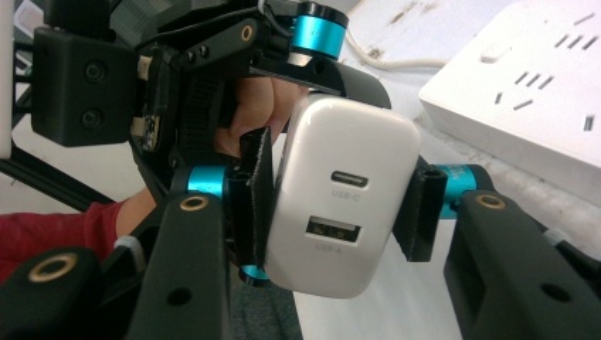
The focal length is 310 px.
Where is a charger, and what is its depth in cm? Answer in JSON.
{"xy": [352, 148], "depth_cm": 8.0}
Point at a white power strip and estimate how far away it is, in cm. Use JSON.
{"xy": [509, 98], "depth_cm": 15.1}
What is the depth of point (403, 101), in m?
0.258
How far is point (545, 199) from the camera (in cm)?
14.1
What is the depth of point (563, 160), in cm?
12.1
